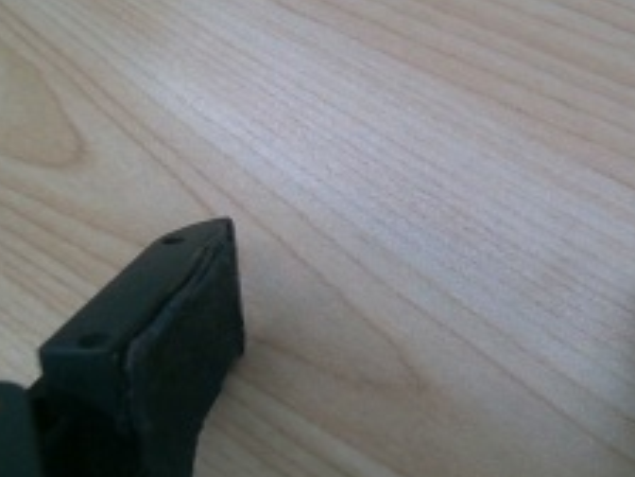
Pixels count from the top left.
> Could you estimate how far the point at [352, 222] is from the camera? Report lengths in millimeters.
116 mm.
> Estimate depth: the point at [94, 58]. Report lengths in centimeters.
14.2 cm.
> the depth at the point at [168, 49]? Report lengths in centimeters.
14.0 cm.
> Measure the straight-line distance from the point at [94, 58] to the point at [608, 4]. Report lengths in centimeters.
11.7 cm.
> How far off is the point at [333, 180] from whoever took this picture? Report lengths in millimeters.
120 mm.
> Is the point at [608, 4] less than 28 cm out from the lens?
Yes.
